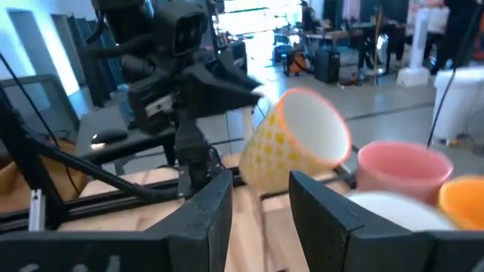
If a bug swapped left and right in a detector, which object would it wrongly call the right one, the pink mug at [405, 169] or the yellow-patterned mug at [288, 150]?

the yellow-patterned mug

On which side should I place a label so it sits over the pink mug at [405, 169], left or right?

right

